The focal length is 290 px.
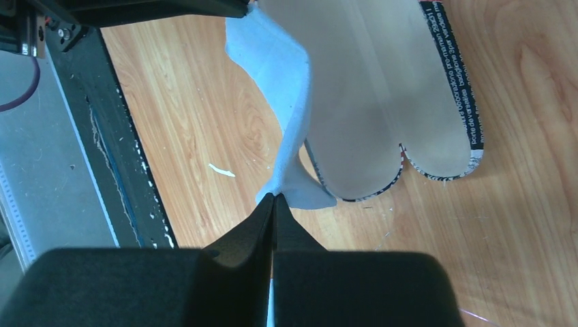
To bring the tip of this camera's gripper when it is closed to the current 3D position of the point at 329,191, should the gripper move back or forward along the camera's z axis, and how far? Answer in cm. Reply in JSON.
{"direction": "forward", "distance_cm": 3.6}

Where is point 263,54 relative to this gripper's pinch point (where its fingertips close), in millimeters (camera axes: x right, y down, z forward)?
(-7, -81, 20)

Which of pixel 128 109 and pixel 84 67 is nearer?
pixel 128 109

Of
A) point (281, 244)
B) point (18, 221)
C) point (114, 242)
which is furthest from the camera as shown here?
point (18, 221)

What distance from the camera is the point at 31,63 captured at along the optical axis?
44.2 centimetres

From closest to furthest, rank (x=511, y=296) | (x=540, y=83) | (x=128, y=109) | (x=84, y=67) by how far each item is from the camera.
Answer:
1. (x=540, y=83)
2. (x=511, y=296)
3. (x=128, y=109)
4. (x=84, y=67)

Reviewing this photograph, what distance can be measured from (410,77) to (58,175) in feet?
1.767

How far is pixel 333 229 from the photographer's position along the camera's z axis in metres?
0.242

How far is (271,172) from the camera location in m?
0.262

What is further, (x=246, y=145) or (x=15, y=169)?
(x=15, y=169)

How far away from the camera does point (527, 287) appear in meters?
0.180

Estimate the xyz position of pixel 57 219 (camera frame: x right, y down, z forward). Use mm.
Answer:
(-403, 101, 510)

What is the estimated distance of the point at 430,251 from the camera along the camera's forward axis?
206 mm

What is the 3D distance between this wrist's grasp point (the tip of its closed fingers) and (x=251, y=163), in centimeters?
12.6

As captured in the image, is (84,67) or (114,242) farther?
(114,242)

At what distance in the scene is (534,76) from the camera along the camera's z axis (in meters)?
0.160

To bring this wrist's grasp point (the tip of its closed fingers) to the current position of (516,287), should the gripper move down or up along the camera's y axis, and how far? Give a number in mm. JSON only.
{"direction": "down", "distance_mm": 60}

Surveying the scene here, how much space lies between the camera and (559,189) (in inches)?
6.44

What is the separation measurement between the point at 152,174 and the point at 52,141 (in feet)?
0.786

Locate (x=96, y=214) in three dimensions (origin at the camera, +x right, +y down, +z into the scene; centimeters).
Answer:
(-28.5, 7.9, 43.6)

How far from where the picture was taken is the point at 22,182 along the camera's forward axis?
0.556 metres

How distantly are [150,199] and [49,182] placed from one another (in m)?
0.273

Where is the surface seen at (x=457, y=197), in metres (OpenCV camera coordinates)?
(0.112, 0.024, 0.190)

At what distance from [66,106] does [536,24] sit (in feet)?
1.709

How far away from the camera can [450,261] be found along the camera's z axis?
0.657 feet

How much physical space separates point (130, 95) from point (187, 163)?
0.115 metres

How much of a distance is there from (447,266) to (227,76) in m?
0.232
